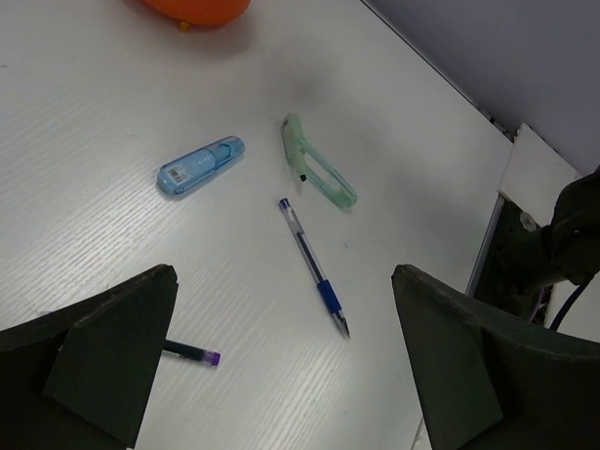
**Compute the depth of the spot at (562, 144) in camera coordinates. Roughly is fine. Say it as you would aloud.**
sixty-two centimetres

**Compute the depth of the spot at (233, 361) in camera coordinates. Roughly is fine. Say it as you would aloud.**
twenty-eight centimetres

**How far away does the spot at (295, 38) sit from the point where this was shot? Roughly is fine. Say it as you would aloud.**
forty-seven centimetres

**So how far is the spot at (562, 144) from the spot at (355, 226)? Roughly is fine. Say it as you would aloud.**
forty-six centimetres

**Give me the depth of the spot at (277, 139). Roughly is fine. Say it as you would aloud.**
thirty-nine centimetres

